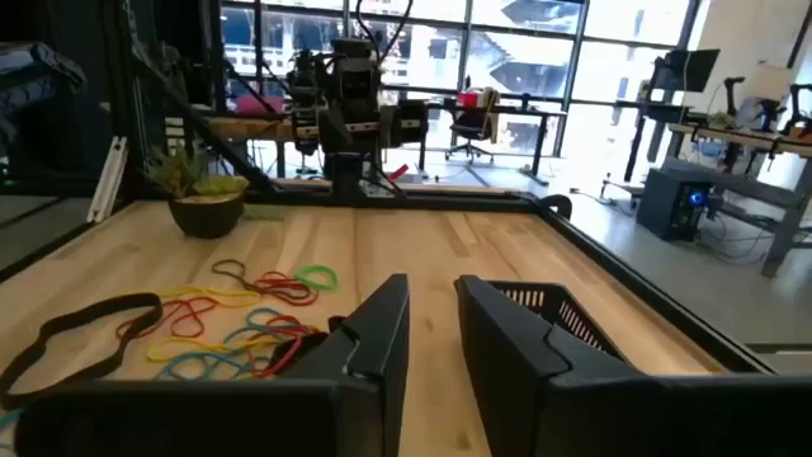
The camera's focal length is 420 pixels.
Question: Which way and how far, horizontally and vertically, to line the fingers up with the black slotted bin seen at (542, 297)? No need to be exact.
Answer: I'd say 13 cm to the right and 15 cm down.

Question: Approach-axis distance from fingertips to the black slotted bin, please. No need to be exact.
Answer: Approx. 26 cm.

